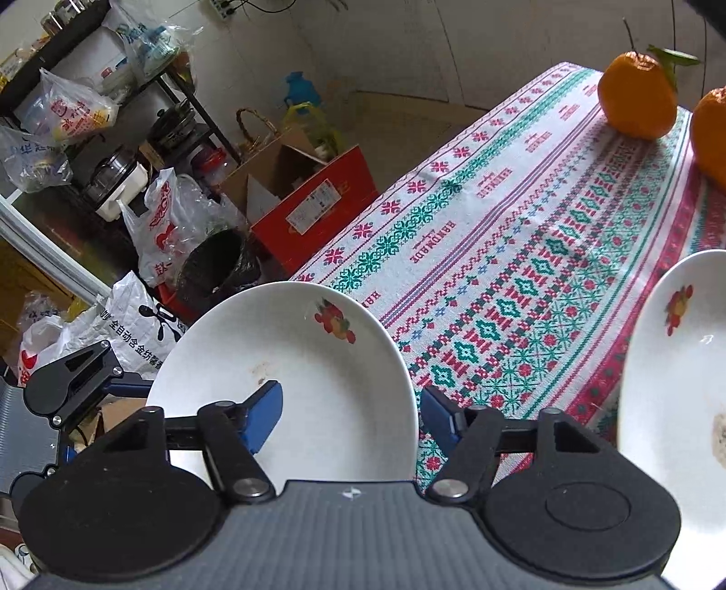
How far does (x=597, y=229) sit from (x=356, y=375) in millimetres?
180

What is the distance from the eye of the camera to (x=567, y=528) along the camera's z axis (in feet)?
0.130

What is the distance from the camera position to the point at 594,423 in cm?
12.8

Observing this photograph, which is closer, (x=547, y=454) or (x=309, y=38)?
(x=547, y=454)

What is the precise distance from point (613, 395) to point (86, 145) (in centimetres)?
134.9

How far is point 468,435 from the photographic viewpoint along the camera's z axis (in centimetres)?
7.8

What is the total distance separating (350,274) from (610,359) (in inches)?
6.77

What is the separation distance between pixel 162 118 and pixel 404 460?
1.490 metres

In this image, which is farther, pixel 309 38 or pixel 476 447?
pixel 309 38

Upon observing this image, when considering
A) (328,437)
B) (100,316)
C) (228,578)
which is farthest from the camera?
(100,316)

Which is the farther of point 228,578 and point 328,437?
point 328,437

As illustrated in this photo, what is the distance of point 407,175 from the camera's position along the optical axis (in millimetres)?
262

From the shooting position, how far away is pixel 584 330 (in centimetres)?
15.1

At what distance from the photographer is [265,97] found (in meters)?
1.361

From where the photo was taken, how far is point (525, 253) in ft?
0.617

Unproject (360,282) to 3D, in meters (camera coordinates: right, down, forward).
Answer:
(0.005, -0.020, 0.223)

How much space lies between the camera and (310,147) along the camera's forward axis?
37.21 inches

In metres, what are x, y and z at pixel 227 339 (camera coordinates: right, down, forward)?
(-0.076, 0.017, 0.197)

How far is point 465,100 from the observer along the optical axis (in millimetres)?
1039

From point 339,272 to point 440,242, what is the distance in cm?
7.3

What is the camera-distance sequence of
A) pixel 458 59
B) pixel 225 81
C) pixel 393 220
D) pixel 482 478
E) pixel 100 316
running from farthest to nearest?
pixel 225 81
pixel 458 59
pixel 100 316
pixel 393 220
pixel 482 478

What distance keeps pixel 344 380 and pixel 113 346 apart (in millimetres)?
692

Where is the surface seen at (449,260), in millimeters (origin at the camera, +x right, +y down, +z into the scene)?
(62, -33, 207)
